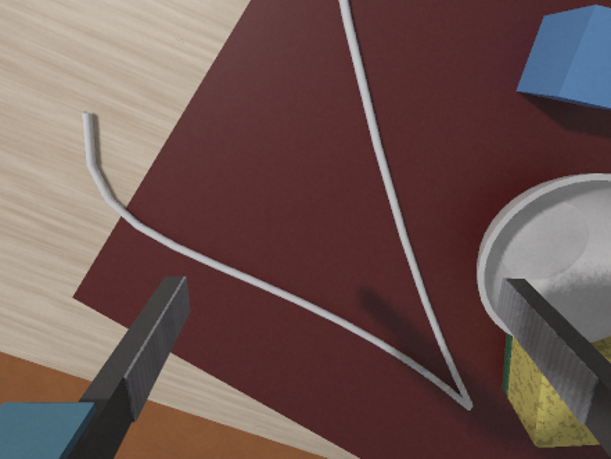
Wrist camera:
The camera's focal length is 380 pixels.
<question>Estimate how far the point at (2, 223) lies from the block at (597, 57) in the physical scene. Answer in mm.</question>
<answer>297 millimeters</answer>
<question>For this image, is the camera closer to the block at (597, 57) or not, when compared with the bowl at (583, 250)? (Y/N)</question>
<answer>Y</answer>
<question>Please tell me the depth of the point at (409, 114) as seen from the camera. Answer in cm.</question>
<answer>18.0 centimeters</answer>
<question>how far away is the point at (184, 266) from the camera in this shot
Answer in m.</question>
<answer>0.219 meters</answer>
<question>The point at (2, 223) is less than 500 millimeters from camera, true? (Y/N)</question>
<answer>Y</answer>
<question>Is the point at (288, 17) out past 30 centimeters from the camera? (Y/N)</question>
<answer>N</answer>
